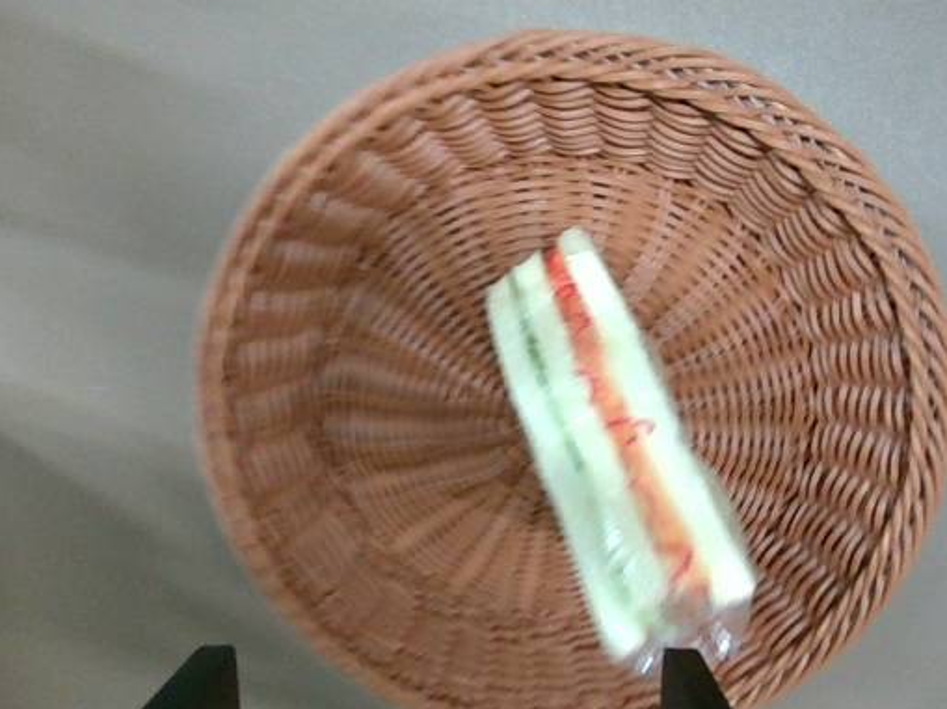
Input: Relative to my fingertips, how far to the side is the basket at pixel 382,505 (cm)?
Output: Just about 4.7 centimetres to the left.
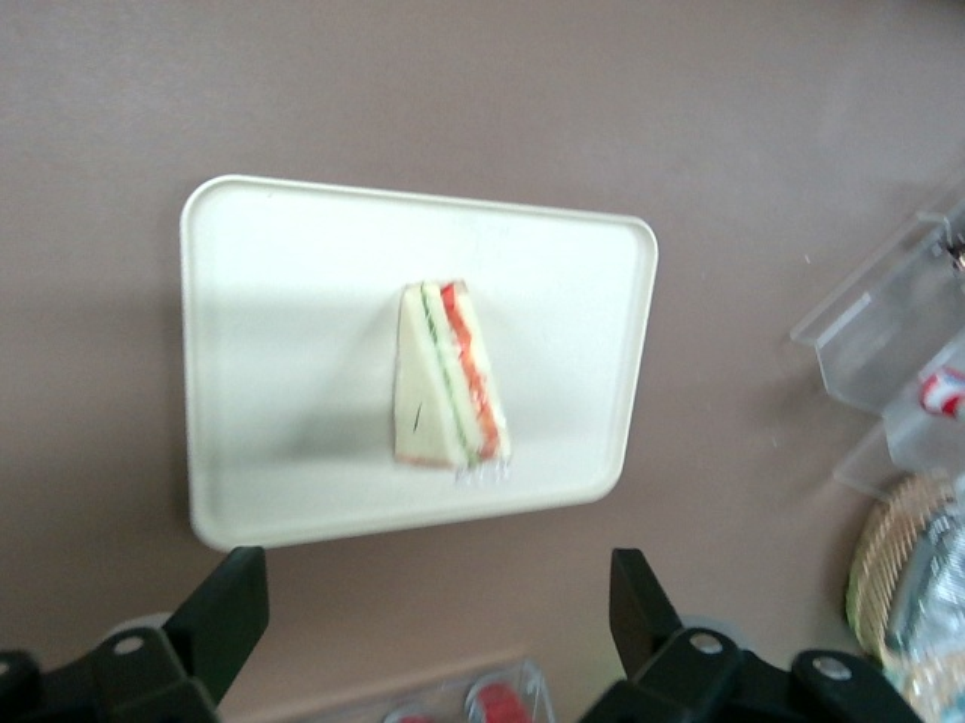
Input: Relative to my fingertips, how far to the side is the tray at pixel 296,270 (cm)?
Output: Just about 11.7 centimetres to the left.
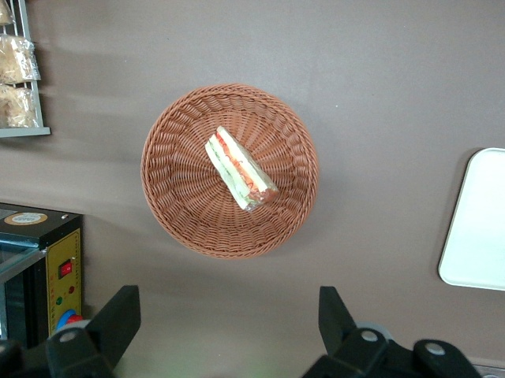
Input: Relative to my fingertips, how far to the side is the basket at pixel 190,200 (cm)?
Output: Just about 10.2 centimetres to the left.
